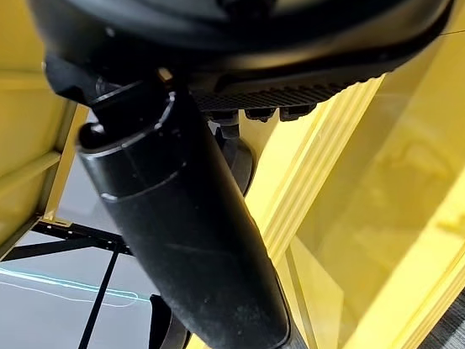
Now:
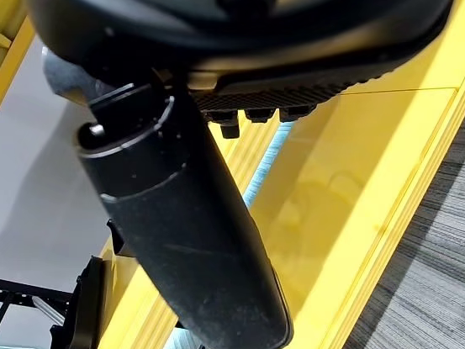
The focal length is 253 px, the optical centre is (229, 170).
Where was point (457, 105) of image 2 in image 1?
out of view
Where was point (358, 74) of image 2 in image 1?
on the gripper
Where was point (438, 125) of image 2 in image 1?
out of view
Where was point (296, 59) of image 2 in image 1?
on the gripper
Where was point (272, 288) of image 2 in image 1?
on the gripper
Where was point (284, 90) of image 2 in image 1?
on the gripper
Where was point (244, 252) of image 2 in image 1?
on the gripper
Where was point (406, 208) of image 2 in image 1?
out of view
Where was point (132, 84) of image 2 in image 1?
on the gripper
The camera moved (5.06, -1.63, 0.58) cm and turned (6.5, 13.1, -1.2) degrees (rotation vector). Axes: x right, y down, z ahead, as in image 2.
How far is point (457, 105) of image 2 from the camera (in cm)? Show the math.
In image 1: out of view, so can't triangulate
Depth ≈ 45.4 cm
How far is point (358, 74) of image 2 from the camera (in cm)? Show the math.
In image 1: it moves with the camera, so can't triangulate
Depth ≈ 6.4 cm
